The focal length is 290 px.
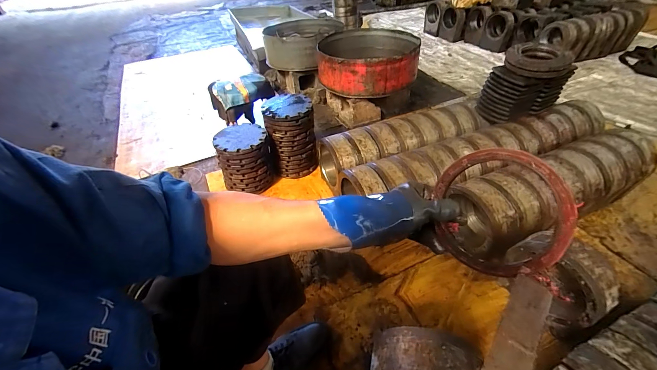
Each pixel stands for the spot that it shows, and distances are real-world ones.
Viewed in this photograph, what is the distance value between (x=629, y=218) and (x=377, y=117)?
1150mm

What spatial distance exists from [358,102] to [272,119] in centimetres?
59.9

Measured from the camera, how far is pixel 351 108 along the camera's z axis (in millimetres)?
1602

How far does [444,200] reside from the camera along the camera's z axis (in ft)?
1.345

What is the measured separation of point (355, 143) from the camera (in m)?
1.145

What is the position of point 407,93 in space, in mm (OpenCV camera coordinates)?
(491, -573, 1813)

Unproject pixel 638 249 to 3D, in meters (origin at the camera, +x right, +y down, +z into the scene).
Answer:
(1.023, 0.212, 0.960)

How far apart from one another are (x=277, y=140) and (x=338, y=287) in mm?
649

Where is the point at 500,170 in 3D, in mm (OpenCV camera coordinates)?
(585, -49, 989)

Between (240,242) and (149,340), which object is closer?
(149,340)

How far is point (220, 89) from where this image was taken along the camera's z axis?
138.7 cm

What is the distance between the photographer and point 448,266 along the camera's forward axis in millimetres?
976

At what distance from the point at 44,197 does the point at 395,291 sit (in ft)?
2.872

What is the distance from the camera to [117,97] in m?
1.971

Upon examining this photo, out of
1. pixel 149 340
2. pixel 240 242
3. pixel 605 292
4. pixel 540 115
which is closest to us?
pixel 149 340

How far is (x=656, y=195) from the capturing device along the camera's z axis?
1.110 meters

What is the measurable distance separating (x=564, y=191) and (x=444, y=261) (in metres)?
0.733

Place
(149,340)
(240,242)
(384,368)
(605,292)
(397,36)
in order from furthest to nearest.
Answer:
(397,36) > (605,292) > (384,368) > (240,242) > (149,340)

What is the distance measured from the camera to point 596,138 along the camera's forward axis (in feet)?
3.402

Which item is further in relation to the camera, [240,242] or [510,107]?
[510,107]

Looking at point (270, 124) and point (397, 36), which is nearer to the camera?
point (270, 124)

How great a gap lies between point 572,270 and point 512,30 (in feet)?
7.628

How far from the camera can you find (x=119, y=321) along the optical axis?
0.276 metres
